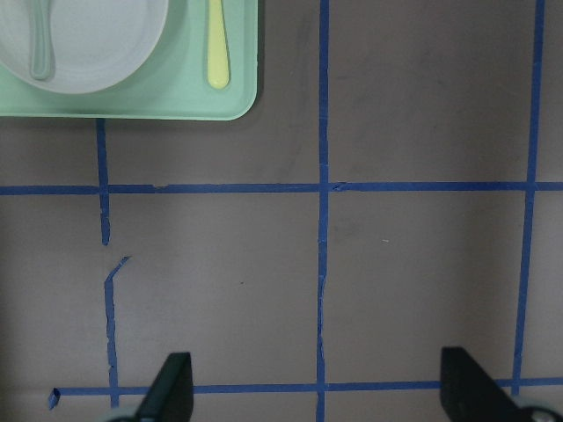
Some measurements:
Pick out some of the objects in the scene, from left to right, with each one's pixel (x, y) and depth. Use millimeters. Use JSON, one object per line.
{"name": "pale green plastic utensil", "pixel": [41, 59], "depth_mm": 428}
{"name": "white plate", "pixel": [98, 44], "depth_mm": 431}
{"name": "light green tray", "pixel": [172, 83], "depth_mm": 439}
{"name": "yellow plastic utensil", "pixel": [218, 66], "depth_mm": 436}

